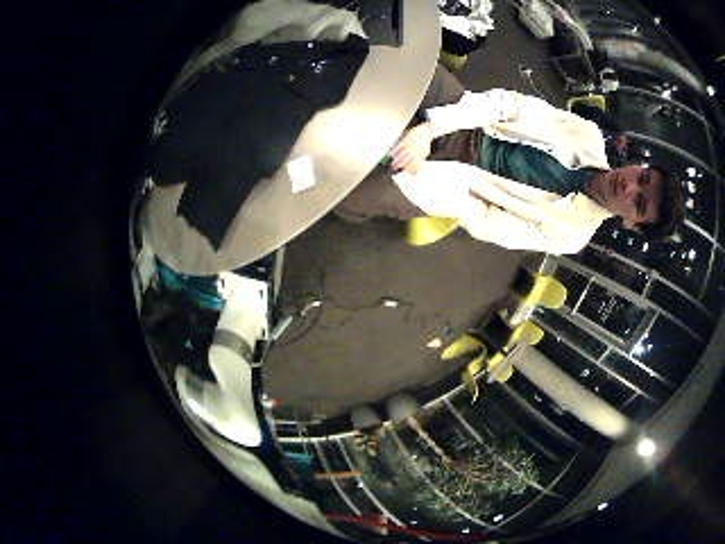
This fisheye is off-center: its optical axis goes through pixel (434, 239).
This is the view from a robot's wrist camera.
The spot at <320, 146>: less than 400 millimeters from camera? yes
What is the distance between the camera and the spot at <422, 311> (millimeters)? 1603 millimeters
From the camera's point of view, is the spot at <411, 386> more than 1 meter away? yes
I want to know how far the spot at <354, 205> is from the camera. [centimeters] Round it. 52 centimeters
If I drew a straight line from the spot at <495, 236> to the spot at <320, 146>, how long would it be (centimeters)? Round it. 51 centimeters
